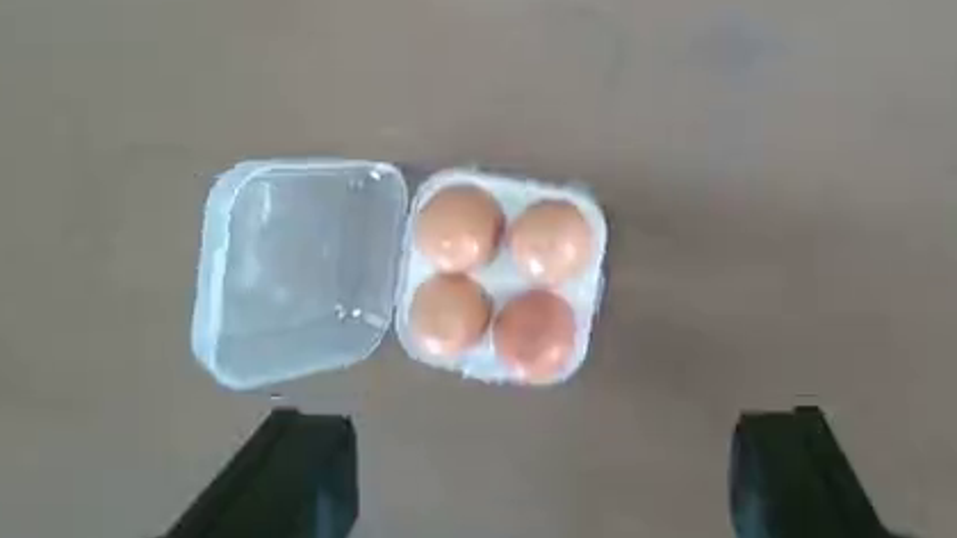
Q1. How wide must the gripper open to fit around the orange-brown egg located at (550, 238)?
A. 4.1 cm B. 1.4 cm C. 2.9 cm D. 2.0 cm
A1. A. 4.1 cm

Q2. What's the distance to the orange-brown egg located at (550, 238) from the camera position?
A. 43.9 cm B. 10.9 cm C. 21.9 cm
A2. A. 43.9 cm

